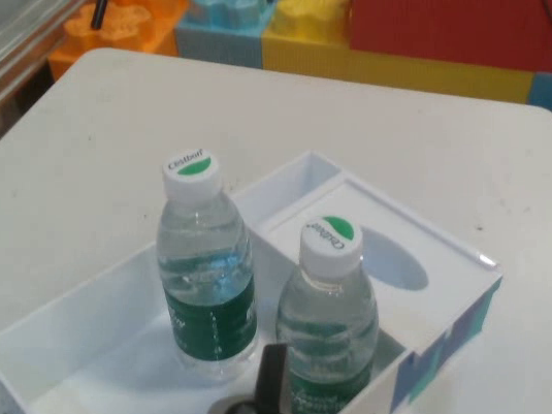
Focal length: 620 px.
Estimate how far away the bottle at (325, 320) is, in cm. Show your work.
Actual size ≈ 5.8 cm
Opposite edges: (276, 330), (376, 310)
Size in the image = sqrt((376 - 276)^2 + (330 - 310)^2) = 102 px
Distance from the camera = focal length * actual size / size in the image = 620 * 5.8 / 102 = 35.3 cm
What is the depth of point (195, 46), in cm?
109.3
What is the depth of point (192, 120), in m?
0.71
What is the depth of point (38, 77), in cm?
100.3
